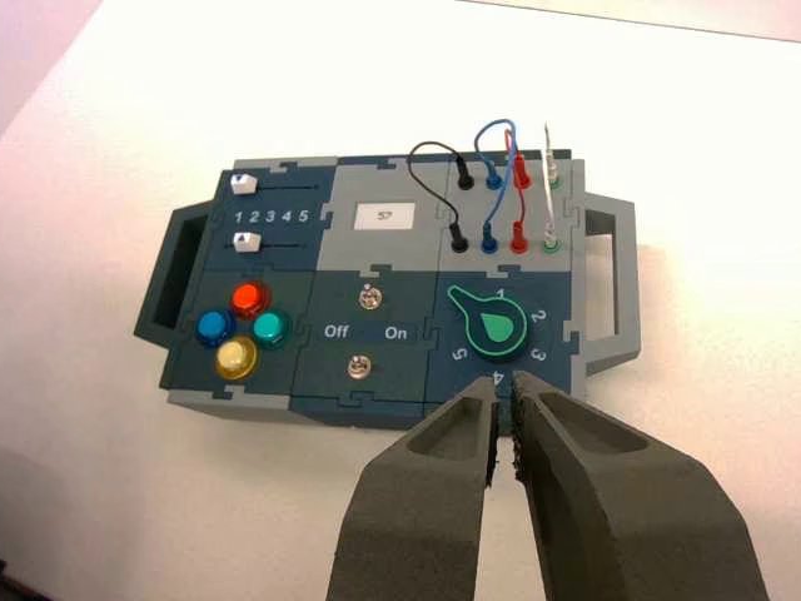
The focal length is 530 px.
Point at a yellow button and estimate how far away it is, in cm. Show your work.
Location: (237, 353)
Edge pixels: (215, 358), (257, 358)
Size in the image = 257 - 215 = 42 px
True size ≈ 3.0 cm
Distance = focal length × true size / size in the image = 530 × 3.0 / 42 = 37.9 cm
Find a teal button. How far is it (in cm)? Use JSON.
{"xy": [269, 324], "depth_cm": 40.0}
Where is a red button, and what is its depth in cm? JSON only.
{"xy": [250, 297], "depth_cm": 41.2}
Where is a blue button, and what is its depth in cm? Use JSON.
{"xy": [214, 322], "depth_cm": 41.0}
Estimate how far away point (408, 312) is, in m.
0.396
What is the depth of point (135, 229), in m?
0.580
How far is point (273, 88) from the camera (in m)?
0.627
